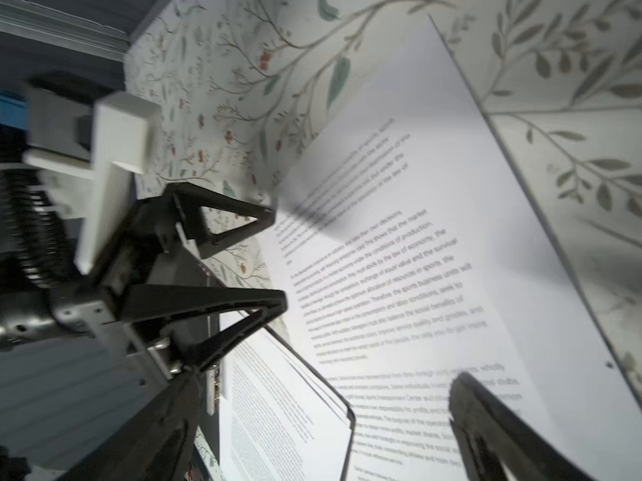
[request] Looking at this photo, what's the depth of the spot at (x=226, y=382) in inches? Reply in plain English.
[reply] Roughly 14.6 inches.
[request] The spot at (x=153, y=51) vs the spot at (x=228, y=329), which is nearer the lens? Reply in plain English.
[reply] The spot at (x=228, y=329), I think.
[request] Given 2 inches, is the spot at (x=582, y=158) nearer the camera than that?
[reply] Nope
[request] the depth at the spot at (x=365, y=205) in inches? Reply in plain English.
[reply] Estimated at 6.8 inches.
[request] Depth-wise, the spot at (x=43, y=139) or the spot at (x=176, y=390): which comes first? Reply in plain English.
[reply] It looks like the spot at (x=176, y=390) is nearer.
